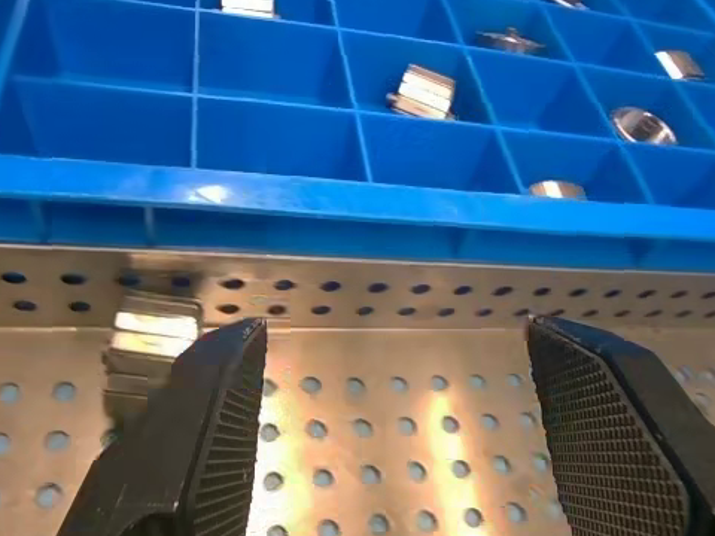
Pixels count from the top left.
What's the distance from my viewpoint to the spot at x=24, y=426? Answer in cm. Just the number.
16.7

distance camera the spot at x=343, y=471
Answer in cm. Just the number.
18.9

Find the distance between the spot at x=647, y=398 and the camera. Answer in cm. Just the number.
7.3

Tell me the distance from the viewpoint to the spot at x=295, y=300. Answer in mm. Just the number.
198

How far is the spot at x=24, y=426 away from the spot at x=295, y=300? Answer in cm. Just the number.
9.0

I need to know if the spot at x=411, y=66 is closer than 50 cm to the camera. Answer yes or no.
Yes.

